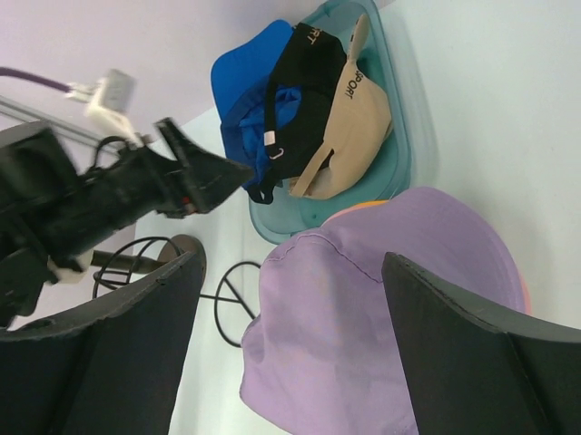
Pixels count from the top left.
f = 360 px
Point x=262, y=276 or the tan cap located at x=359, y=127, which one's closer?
point x=262, y=276

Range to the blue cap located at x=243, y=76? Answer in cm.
about 58.8 cm

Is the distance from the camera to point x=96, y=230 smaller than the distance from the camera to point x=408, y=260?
no

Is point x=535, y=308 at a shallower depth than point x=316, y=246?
no

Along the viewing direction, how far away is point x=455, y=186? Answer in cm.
about 43.4 cm

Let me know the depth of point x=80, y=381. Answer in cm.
about 6.7 cm

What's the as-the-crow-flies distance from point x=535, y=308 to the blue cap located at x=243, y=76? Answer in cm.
about 51.9 cm

